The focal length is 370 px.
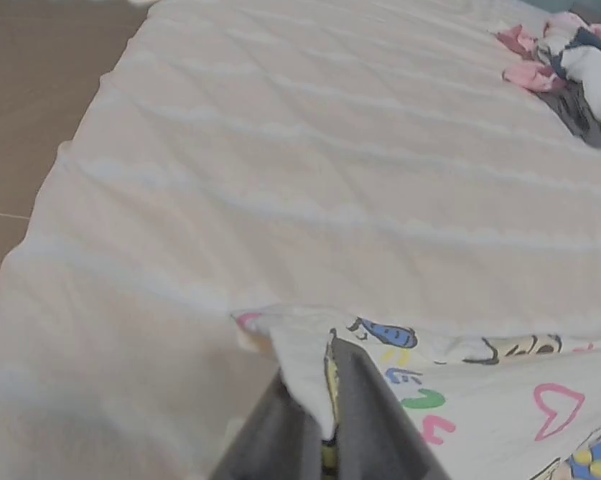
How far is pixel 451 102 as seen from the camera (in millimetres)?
383

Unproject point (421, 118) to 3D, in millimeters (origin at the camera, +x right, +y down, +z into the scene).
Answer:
(121, -119, 348)

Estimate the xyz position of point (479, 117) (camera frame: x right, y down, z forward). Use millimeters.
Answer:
(205, -134, 380)

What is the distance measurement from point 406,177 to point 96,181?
0.751ft

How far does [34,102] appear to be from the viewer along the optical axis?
0.80m

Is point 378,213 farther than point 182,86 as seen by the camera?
No

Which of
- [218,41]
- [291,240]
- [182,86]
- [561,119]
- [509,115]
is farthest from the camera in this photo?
[561,119]

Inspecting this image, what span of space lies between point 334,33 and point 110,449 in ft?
1.52

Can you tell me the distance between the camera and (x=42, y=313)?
0.573ft

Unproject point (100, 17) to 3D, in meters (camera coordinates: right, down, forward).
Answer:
(-0.730, -0.746, 1.078)

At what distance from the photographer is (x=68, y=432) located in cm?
14.8

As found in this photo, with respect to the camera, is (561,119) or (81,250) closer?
(81,250)

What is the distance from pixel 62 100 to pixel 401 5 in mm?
843

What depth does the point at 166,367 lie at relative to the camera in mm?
175

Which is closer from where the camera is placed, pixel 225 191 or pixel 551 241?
pixel 225 191

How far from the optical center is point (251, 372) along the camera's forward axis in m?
0.18

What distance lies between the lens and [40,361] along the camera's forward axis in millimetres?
161

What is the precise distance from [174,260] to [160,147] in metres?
0.09

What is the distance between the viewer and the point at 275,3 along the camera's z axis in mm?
442

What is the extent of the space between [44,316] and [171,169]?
0.396ft

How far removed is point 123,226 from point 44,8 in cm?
141.7

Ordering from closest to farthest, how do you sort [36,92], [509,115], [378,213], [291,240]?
[291,240]
[378,213]
[509,115]
[36,92]

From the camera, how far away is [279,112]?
11.92 inches
